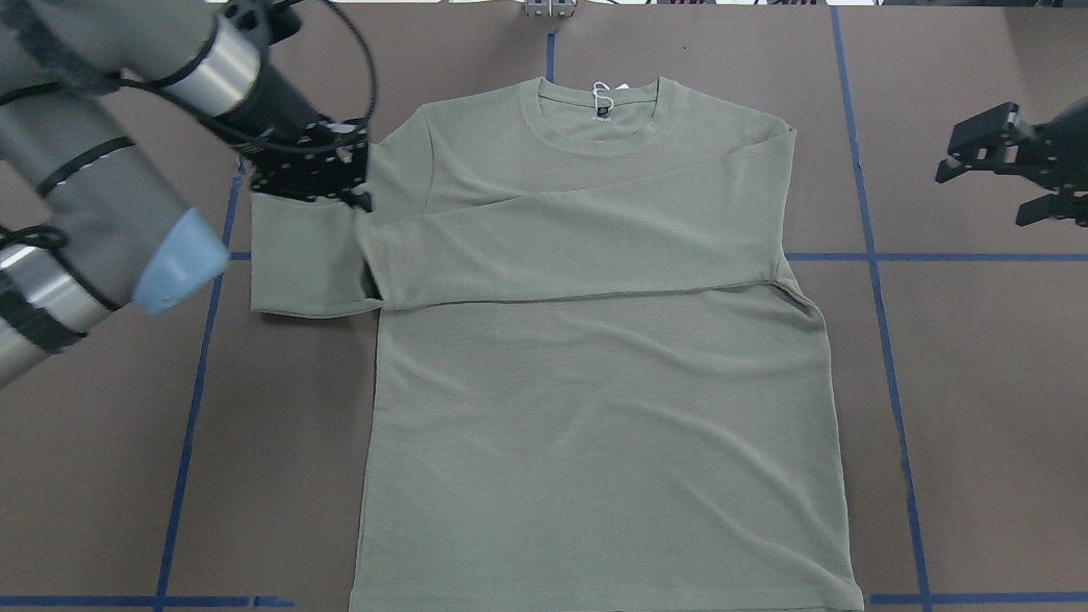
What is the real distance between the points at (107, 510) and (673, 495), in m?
0.613
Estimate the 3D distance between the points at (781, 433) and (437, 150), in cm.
55.1
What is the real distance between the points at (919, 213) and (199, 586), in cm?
94.6
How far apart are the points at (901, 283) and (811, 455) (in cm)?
25.4
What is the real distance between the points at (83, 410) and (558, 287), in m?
0.557
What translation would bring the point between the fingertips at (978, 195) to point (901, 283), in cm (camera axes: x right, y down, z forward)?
2.7, 6.4, 21.6
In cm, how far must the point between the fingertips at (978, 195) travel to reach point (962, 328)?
24.1
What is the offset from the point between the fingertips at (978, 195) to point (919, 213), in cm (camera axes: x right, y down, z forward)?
6.7, -2.7, 25.0
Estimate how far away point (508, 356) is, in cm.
85.1
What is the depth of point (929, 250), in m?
0.904
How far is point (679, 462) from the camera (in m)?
0.807
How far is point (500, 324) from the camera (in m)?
0.861
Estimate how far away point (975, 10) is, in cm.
104.3
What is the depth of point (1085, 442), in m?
0.822
